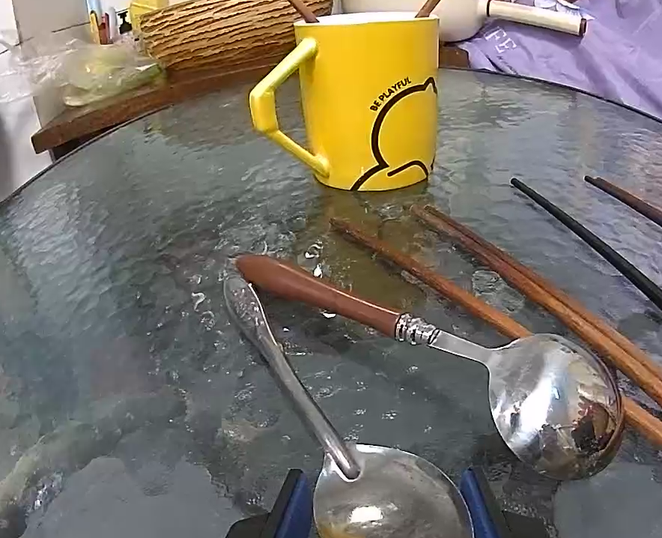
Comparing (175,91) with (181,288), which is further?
(175,91)

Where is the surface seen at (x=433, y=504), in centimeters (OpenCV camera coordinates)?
(2.8, 6.4, 11.2)

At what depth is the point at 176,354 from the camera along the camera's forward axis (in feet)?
0.59

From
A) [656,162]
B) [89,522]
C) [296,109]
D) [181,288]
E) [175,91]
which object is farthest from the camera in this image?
[175,91]

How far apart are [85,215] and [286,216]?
17.4 cm

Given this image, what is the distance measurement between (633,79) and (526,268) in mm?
702

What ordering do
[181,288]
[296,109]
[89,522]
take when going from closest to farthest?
1. [89,522]
2. [181,288]
3. [296,109]

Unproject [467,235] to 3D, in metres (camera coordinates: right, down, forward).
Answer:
(0.067, -0.018, 0.222)

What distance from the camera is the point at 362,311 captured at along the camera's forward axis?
167 mm

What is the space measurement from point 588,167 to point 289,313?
253 mm

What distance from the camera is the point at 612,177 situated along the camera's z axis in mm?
288

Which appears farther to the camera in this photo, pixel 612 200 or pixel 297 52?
pixel 612 200

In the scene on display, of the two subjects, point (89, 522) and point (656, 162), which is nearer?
point (89, 522)

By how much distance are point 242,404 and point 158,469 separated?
38mm

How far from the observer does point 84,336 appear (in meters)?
0.20

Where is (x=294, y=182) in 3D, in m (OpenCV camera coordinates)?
(-0.025, -0.058, 0.301)

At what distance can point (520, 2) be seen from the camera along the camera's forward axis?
74.7 cm

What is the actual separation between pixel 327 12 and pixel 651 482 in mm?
926

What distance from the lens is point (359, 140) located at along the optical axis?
0.26 meters

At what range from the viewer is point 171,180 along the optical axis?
0.34 meters

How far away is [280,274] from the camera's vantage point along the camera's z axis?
194 millimetres

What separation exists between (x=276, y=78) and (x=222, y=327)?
13.6 cm

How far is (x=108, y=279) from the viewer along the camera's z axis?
23.7 cm
